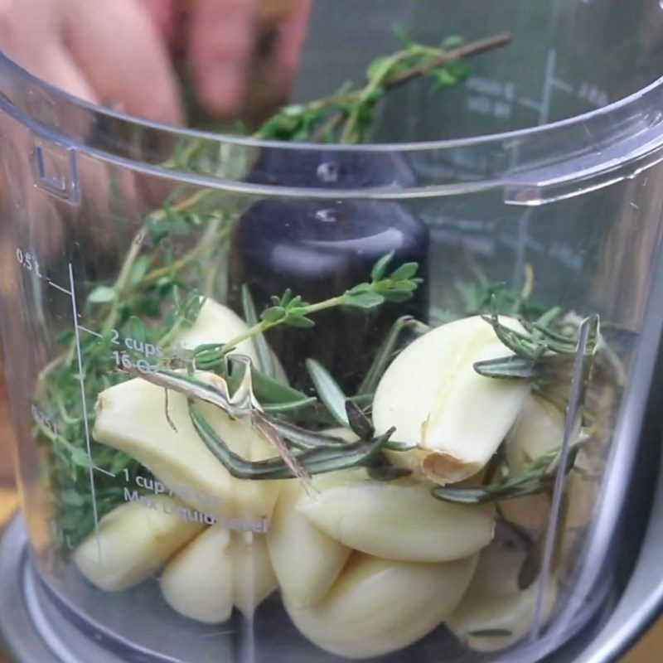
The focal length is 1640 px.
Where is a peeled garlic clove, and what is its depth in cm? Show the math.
Pixel: (394, 518)
Edges: (300, 498), (491, 538)
Apparent size = sqrt((491 - 300)**2 + (538 - 498)**2) = 195 px
Physical size ~ 3.4 cm
Distance from the camera = focal length * physical size / apparent size = 1640 * 3.4 / 195 = 28.6 cm
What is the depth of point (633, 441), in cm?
33.1
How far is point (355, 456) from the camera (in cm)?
28.1
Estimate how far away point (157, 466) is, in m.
0.291
